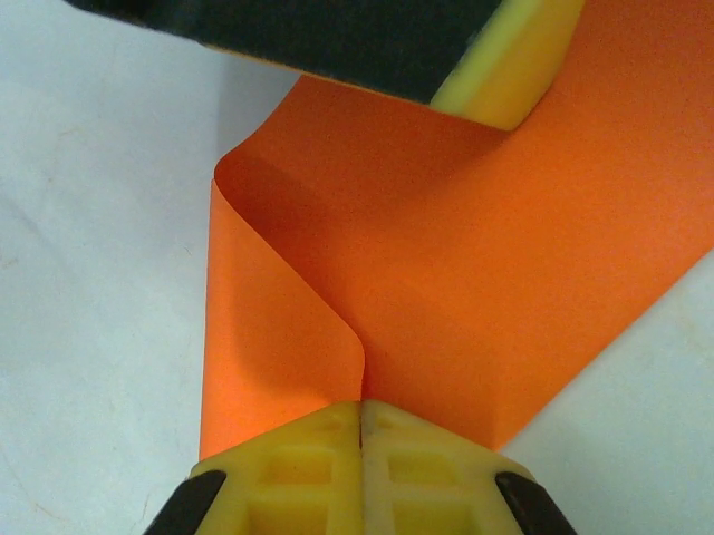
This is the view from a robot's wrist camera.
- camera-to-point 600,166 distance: 8cm.
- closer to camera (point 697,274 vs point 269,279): Point 697,274.
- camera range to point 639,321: 8cm.
